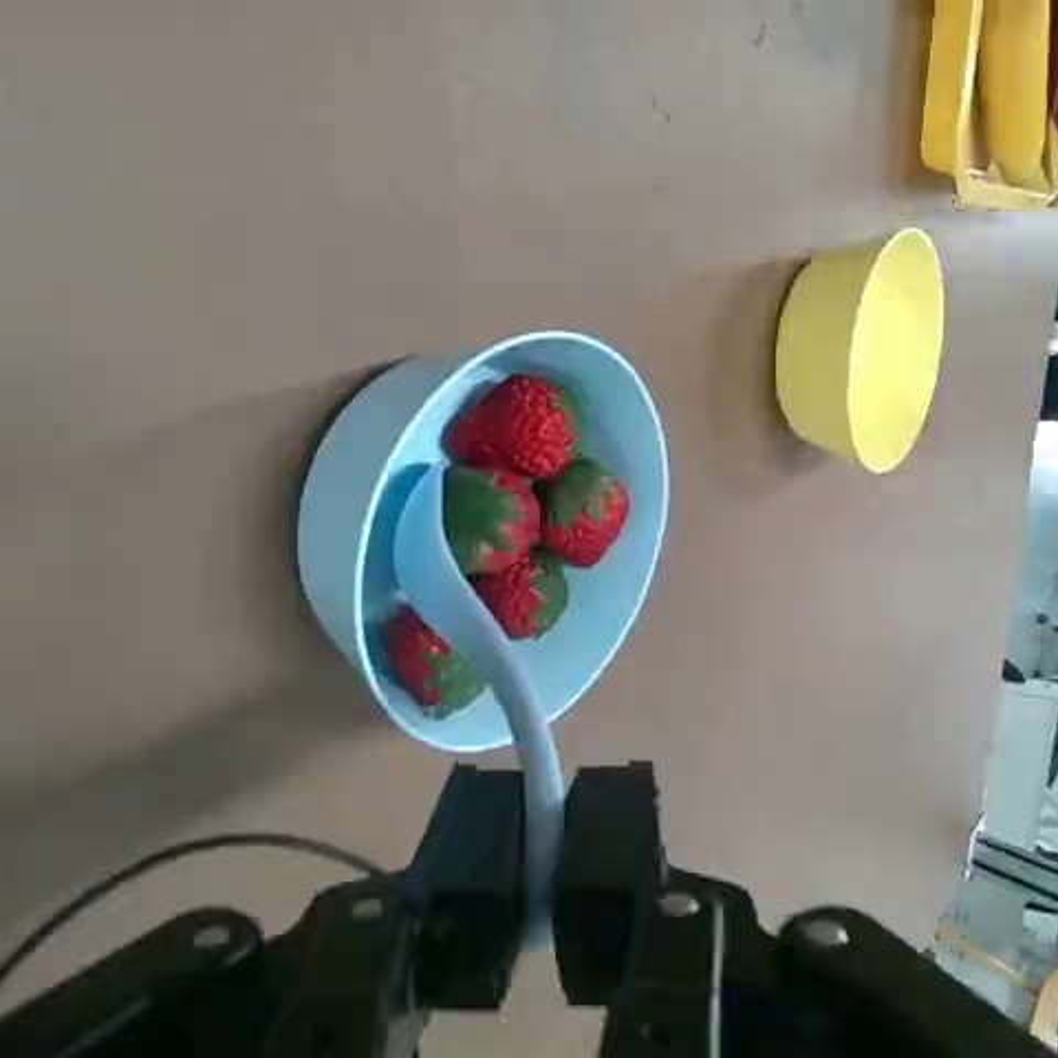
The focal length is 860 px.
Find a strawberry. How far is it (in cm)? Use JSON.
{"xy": [587, 501], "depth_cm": 26.1}
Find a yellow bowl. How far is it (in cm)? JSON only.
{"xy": [847, 353], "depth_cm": 38.1}
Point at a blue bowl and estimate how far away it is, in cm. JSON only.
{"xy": [382, 441], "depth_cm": 19.8}
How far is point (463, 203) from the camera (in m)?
0.255
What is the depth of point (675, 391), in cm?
35.9
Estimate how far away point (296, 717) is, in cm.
24.5
